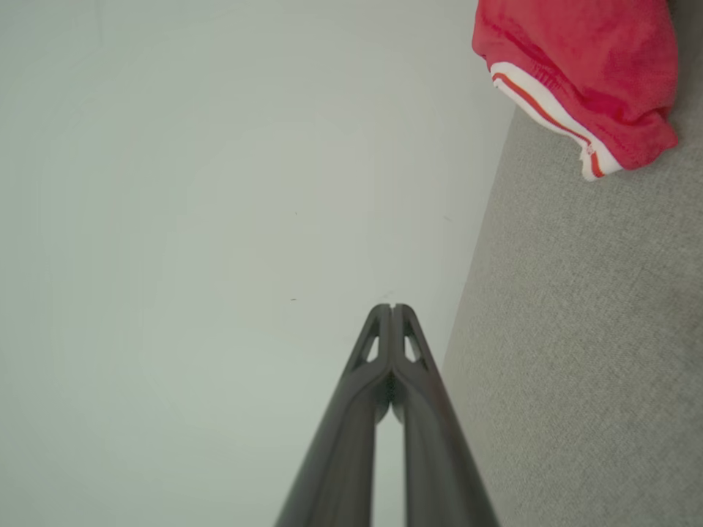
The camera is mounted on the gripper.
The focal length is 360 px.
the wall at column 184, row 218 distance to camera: 18in
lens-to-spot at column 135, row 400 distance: 22in
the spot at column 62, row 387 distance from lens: 22in
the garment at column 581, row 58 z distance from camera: 5in
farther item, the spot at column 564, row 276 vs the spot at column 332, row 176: the spot at column 332, row 176
